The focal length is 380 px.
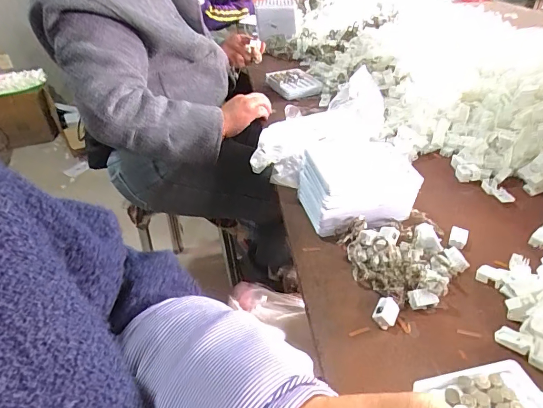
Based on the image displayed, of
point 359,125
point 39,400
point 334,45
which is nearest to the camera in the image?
point 39,400

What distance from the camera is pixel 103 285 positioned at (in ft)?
0.940

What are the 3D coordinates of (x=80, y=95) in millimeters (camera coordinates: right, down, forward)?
(-335, -190, 667)

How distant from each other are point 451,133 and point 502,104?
0.474 ft

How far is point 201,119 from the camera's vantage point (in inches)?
29.09

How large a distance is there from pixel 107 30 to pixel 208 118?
0.767 feet

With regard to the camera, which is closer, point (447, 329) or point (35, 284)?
point (35, 284)

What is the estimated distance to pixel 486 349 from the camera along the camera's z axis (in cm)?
36.6

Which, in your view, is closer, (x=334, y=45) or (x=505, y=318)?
(x=505, y=318)

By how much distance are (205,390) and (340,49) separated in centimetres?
103.1

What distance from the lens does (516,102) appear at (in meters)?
0.707

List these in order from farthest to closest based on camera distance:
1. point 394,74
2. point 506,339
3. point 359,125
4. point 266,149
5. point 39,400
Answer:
1. point 394,74
2. point 359,125
3. point 266,149
4. point 506,339
5. point 39,400

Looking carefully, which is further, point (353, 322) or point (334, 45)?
point (334, 45)

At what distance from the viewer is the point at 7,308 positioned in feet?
0.605

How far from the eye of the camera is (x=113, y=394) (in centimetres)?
21.3

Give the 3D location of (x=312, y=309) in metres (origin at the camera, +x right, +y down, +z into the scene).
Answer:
(0.045, 0.116, 0.419)

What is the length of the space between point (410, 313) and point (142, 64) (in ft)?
2.152

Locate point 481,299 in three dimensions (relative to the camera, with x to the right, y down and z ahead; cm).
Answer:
(23.0, 10.4, 41.7)

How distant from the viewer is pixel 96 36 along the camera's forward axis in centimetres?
68.4

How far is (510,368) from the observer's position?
0.324 meters

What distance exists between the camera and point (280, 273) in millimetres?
871

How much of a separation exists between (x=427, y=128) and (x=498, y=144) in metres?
0.119

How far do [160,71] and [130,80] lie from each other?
14.4 centimetres
